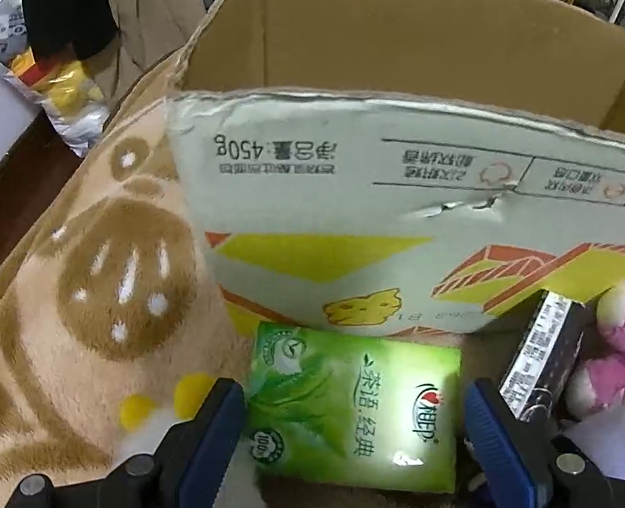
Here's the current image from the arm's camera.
### how far away is the spot at (76, 4) from the camera in this shot
Roughly is fine.
55 cm.

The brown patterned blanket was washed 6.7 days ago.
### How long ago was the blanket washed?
6.7 days ago

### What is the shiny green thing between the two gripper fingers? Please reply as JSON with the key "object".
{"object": "tissue pack"}

### Give me the range from the camera to the spot at (203, 307). Roughly is fine.
18 cm.

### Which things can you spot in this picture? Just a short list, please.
cardboard box, green pack, black box, fuzzy blanket, gripper fingers

### Tell me how much more distant the open cardboard box at (426, 54) is than the green tissue pack at (354, 417). Roughly is fine.
9 cm.

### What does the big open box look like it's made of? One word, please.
Cardboard

